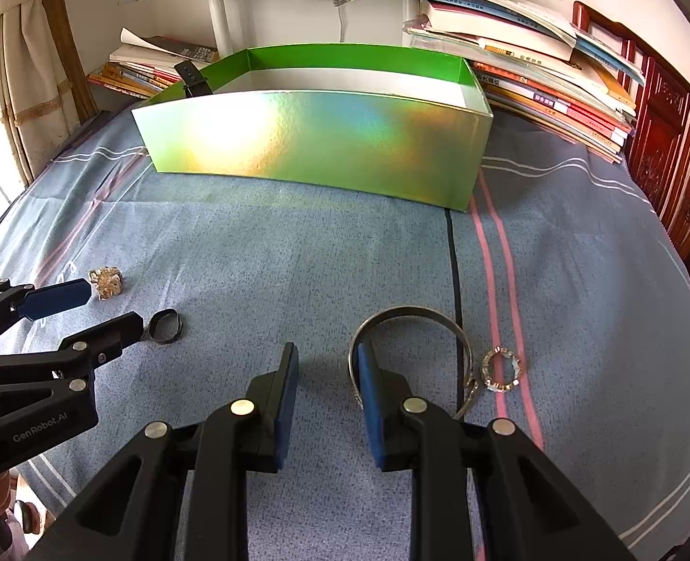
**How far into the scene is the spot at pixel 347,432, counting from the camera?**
Looks like 11.0 centimeters.

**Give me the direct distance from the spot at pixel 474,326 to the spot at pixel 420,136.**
My estimate is 10.7 centimeters.

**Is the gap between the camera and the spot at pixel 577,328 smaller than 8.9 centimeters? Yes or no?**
No

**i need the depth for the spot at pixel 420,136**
Maybe 15.0 centimeters.

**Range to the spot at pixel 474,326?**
The camera is 13.8 centimeters from the spot at pixel 474,326.

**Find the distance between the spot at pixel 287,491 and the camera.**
Around 9.4 centimeters.

